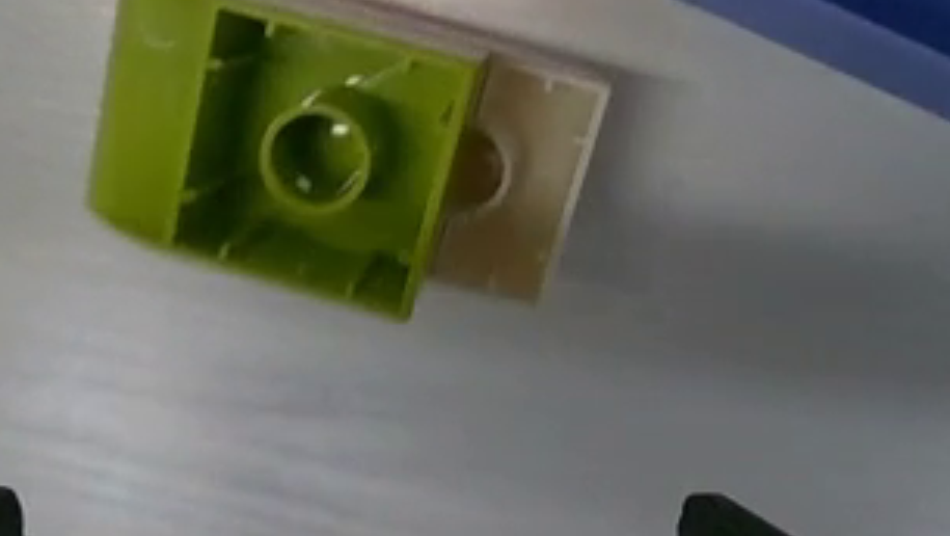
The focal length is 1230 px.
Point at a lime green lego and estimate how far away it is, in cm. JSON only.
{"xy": [278, 141], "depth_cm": 14.4}
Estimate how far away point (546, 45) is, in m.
0.174
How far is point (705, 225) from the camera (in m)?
0.179
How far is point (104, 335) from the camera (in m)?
0.199
